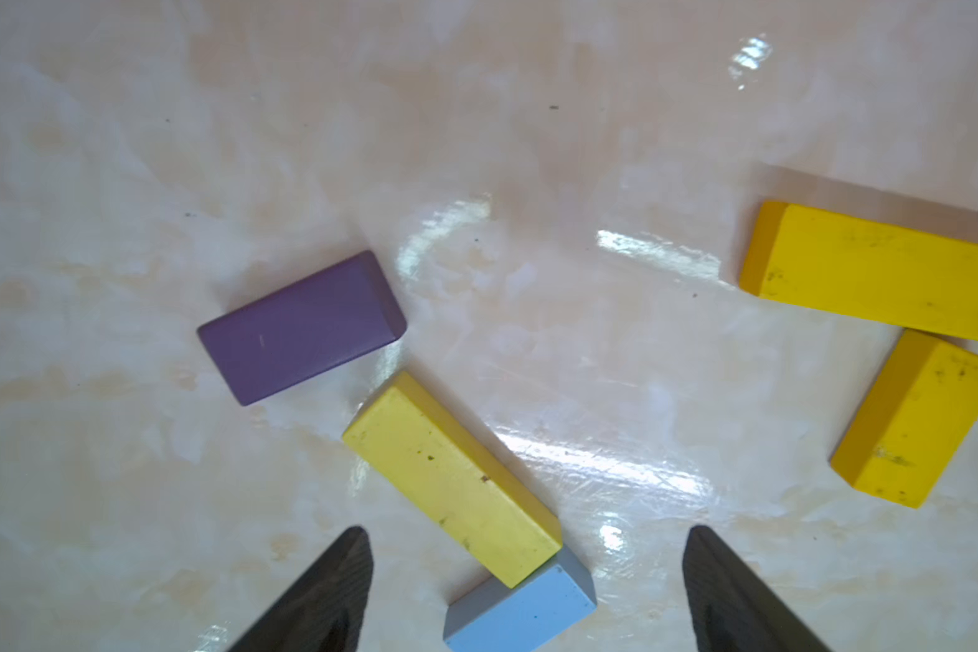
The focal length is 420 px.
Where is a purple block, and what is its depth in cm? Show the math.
Location: (329, 317)
Edge pixels: (217, 367), (391, 291)
Span in the image = √((391 - 217)² + (367 - 291)²) = 190 px
True span ≈ 6.2 cm
Distance = focal length × true span / span in the image = 420 × 6.2 / 190 = 13.7 cm
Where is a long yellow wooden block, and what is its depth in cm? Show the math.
Location: (934, 385)
Edge pixels: (871, 494), (957, 347)
Span in the image = √((957 - 871)² + (494 - 347)²) = 170 px
True span ≈ 5.8 cm
Distance = focal length × true span / span in the image = 420 × 5.8 / 170 = 14.3 cm
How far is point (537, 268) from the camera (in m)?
0.149
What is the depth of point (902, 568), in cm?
18.5
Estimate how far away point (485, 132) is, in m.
0.137
